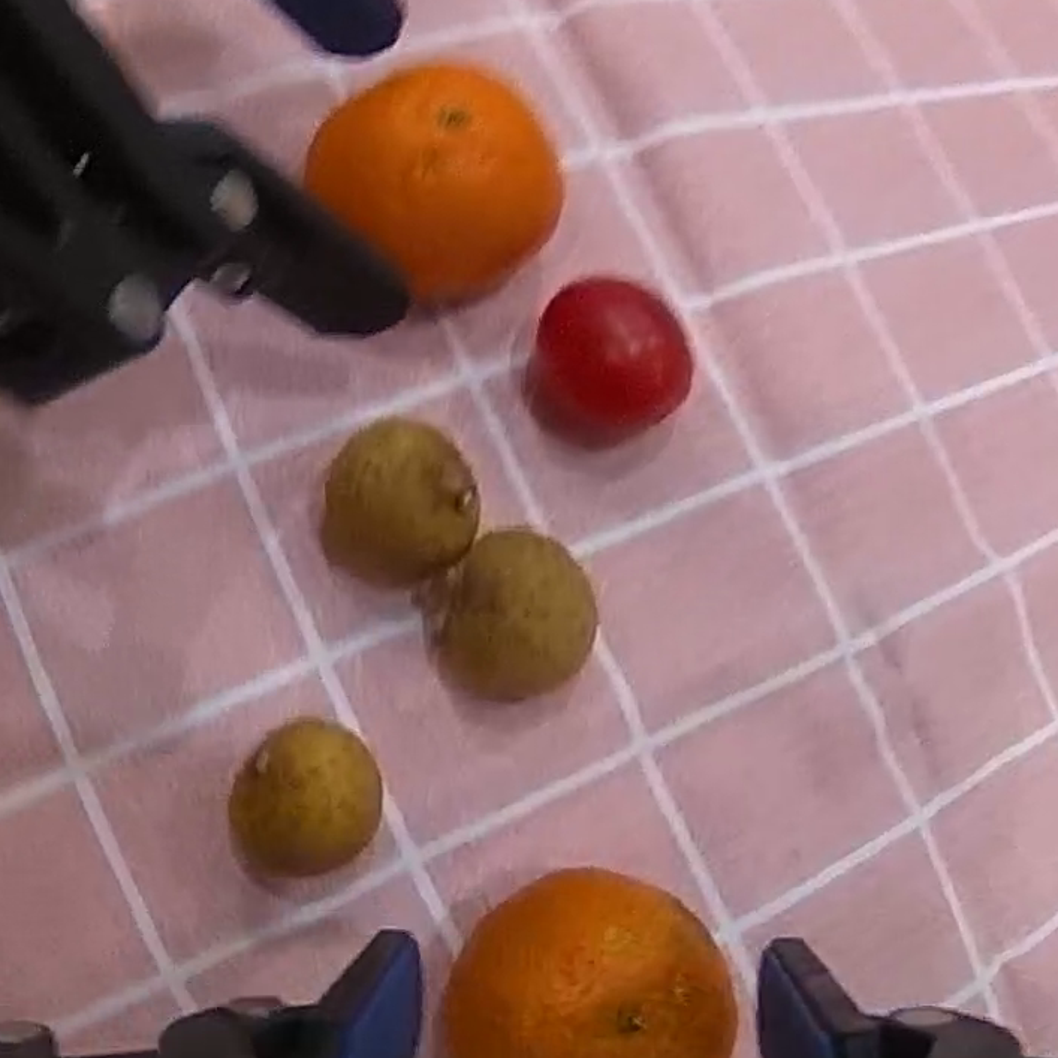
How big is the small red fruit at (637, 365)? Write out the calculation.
True size: about 2.9 cm
Endpoints: (536, 344), (693, 377)
Size in pixels = sqrt((693 - 536)^2 + (377 - 344)^2) = 160 px
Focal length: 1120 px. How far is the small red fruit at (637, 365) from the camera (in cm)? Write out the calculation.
Distance = focal length * true size / size in pixels = 1120 * 2.9 / 160 = 20.3 cm
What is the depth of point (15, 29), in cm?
9.3
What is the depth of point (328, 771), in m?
0.169
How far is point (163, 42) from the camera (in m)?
0.192
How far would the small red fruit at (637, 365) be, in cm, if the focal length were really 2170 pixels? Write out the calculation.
Distance = focal length * true size / size in pixels = 2170 * 2.9 / 160 = 39.3 cm
